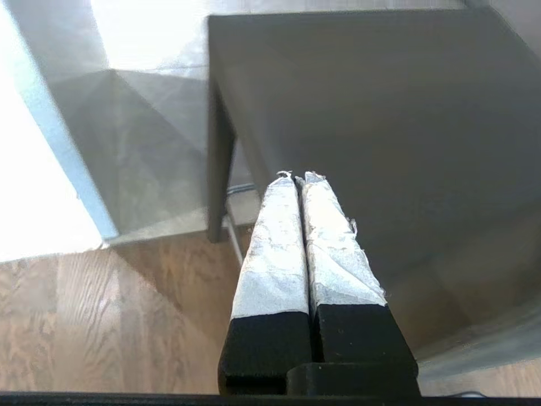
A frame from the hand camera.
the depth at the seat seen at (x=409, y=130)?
~15.2 in.
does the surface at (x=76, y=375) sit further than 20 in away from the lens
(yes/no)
Yes.
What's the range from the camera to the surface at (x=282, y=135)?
~14.6 in.
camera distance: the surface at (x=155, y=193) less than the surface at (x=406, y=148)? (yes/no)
No.
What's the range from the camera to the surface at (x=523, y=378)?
~34.1 in.
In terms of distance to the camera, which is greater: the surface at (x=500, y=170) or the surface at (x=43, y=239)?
The surface at (x=43, y=239).
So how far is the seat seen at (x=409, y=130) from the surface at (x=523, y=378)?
~32.4 in.
